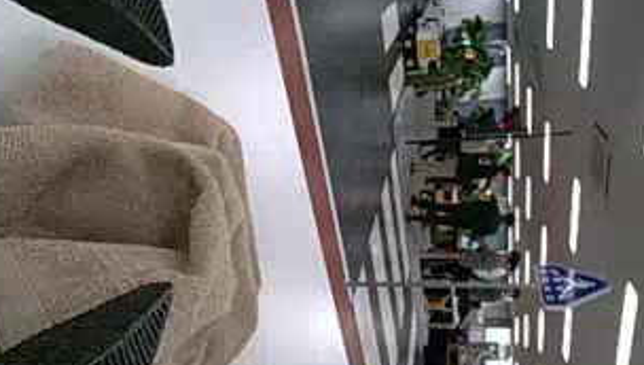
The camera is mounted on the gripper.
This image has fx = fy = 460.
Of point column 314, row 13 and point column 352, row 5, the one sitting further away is point column 352, row 5.
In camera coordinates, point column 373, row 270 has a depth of 4.93 m.
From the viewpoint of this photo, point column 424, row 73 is 8.59 m away.
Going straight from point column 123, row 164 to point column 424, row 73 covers 8.78 m.
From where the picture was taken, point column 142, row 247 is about 0.33 m away.
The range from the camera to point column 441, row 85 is 8.65 m.
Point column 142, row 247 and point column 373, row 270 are 4.74 m apart.
